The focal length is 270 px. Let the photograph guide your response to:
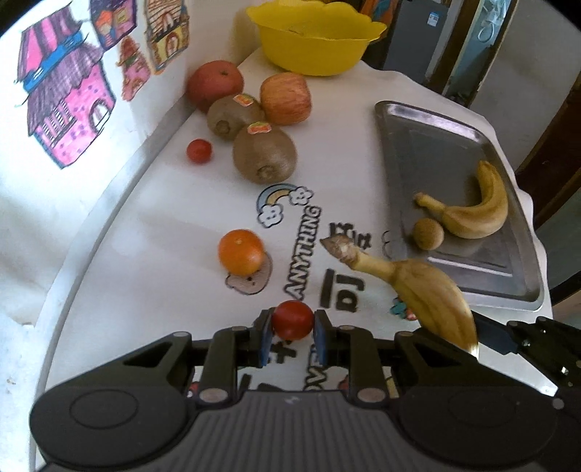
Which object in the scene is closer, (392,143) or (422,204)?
(422,204)

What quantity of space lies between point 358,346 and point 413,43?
6.535 feet

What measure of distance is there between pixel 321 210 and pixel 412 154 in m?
0.162

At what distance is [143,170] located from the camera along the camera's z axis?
9.34 inches

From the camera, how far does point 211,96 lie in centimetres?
26.5

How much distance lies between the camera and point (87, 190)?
15.9cm

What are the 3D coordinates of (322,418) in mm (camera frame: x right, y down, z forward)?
(7, 37, 50)

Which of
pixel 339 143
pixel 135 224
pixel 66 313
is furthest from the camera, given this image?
pixel 339 143

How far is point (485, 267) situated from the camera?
0.725 ft

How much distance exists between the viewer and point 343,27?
0.363m

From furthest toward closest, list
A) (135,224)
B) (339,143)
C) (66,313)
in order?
1. (339,143)
2. (135,224)
3. (66,313)

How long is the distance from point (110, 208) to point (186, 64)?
19.0 centimetres

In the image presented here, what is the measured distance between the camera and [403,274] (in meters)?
0.160

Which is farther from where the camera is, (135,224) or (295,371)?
(135,224)

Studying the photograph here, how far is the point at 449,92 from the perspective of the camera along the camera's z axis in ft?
5.902

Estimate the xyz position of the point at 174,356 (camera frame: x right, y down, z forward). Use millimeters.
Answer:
(-39, 35, 79)

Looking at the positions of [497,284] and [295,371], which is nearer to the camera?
[295,371]

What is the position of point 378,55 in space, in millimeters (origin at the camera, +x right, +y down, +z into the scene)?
(442, -988, 1036)

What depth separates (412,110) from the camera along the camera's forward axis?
336mm

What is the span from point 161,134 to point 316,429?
299 millimetres

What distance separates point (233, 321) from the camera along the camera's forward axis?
18.0 centimetres

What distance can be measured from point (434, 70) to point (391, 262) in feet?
8.414

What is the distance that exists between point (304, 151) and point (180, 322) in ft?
0.685
